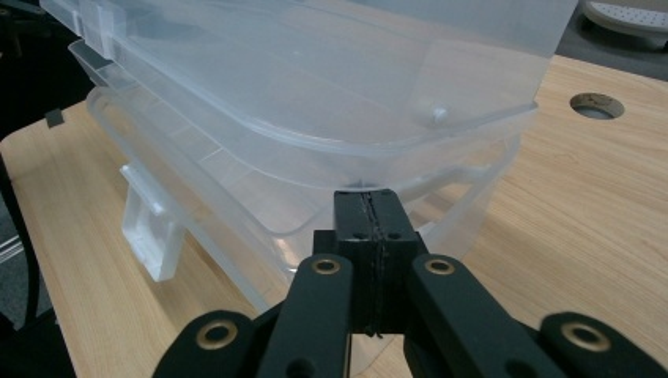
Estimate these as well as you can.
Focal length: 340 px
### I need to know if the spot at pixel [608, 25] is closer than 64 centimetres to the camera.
Nope

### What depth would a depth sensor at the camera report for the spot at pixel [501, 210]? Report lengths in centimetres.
29.2 centimetres

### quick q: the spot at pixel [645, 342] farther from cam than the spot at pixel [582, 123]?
Nope

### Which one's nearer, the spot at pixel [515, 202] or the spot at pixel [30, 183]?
The spot at pixel [515, 202]

